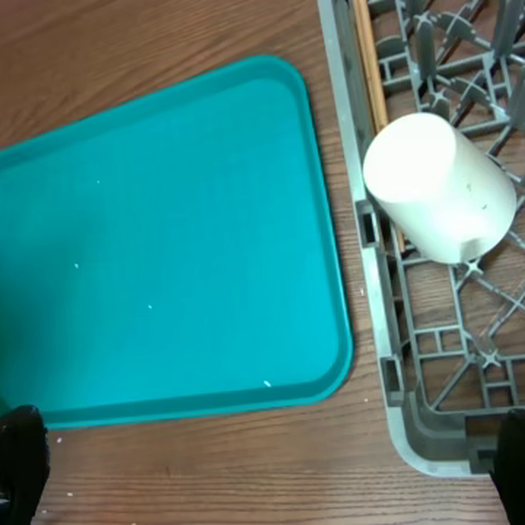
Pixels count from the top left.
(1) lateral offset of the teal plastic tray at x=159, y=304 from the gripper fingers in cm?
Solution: left by 10.7 cm
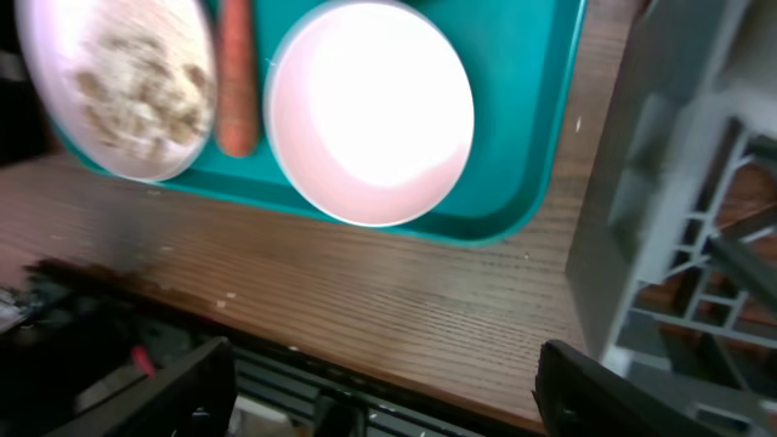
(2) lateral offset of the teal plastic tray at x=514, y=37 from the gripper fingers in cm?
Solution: right by 7.1 cm
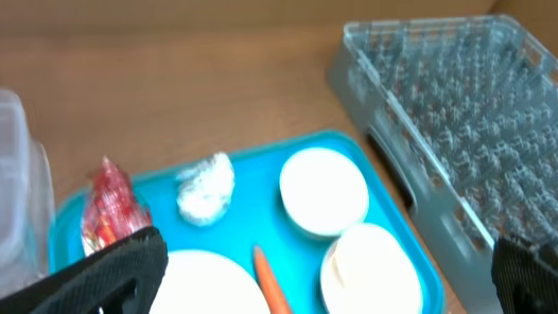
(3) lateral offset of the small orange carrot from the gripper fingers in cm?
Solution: left by 6.9 cm
